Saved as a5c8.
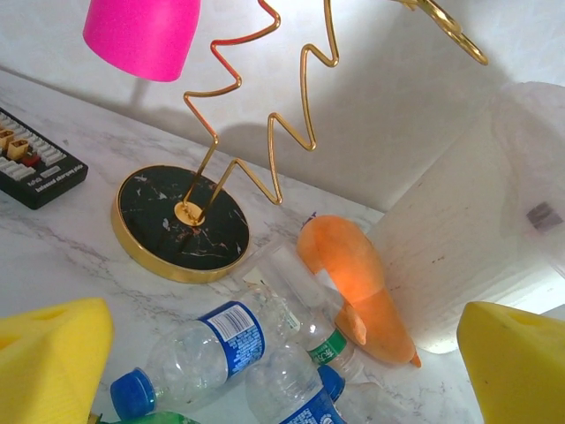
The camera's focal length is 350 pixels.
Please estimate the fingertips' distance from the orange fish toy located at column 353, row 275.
30 cm
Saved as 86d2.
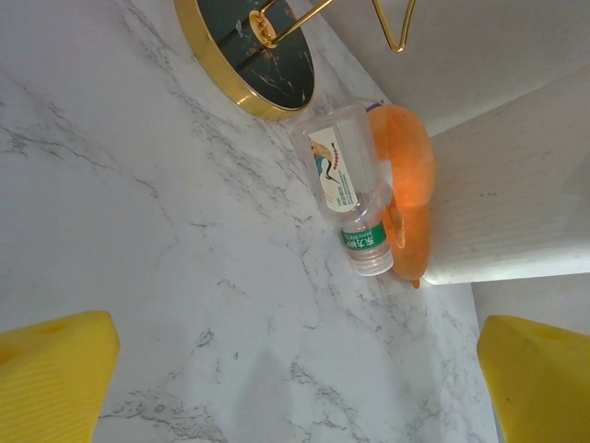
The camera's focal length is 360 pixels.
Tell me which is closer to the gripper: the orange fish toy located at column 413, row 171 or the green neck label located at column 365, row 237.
the green neck label
